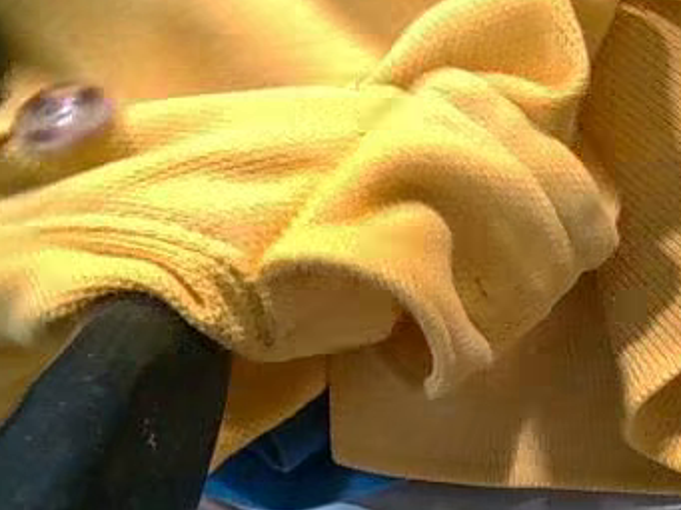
How far does the surface at 398,501 lie from the point of view of this shot?
A) 2.9 inches
B) 6.4 inches
B
I want to know how far the surface at 240,223 is from the surface at 4,71.
A) 3.0 inches
B) 2.1 inches
C) 1.4 inches
B
Is the surface at 90,83 less than 2 inches away from where the picture was taken?
A) Yes
B) No
B
In this picture, how far from the camera is the surface at 496,419?
A) 20.6 inches
B) 2.9 inches
C) 10.7 inches
D) 5.5 inches
D
Tell me if the surface at 512,241 is farther away than the surface at 4,71.
A) No
B) Yes
A
Distance of the surface at 658,95 relative to the surface at 496,419?
A) 6.4 inches
B) 1.5 inches
C) 4.0 inches
D) 2.5 inches
D
How far into the scene is the surface at 658,95, counting from the camera?
A) 4.4 inches
B) 2.5 inches
A
